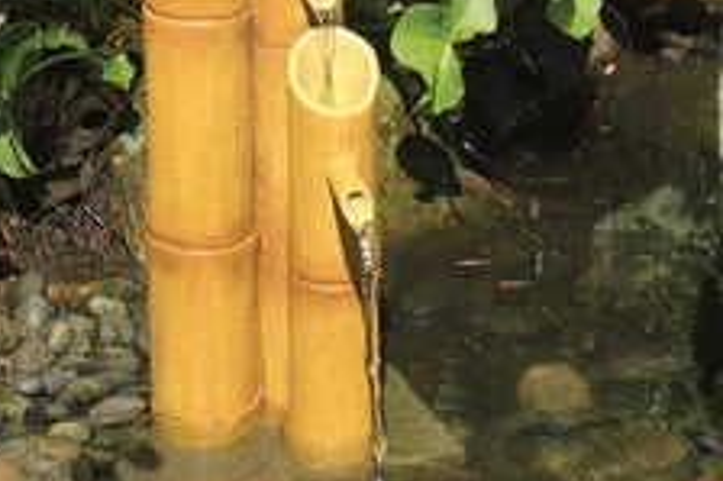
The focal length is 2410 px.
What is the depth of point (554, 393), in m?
3.100
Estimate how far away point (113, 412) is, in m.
3.070
